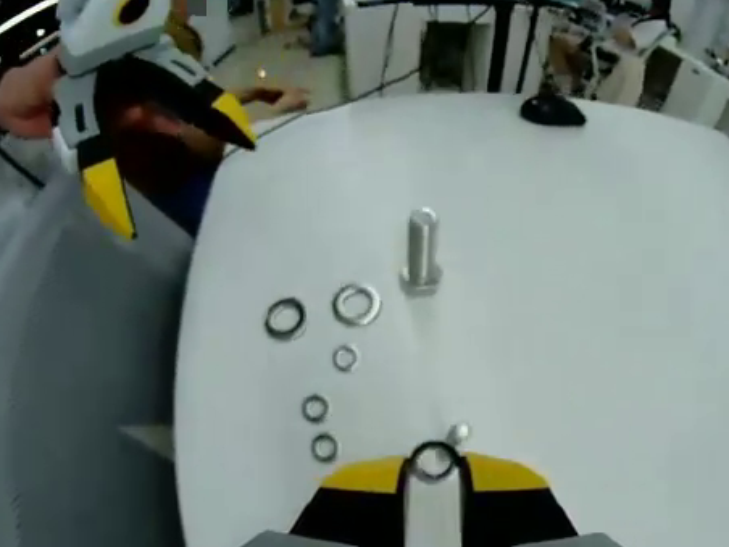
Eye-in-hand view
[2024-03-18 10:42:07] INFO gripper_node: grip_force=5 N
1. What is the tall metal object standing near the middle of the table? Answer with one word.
Bolt
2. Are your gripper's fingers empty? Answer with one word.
No
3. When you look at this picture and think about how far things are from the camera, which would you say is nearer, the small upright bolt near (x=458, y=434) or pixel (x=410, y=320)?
The small upright bolt near (x=458, y=434).
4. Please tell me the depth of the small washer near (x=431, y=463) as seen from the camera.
~17.3 cm.
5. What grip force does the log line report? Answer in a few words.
5 N
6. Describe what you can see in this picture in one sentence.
A gripper with yellow-tipped fingers holds a metal ring over a white table with a bolt and several washers on it, while another yellow-tipped gripper is at the upper left in a cluttered room.
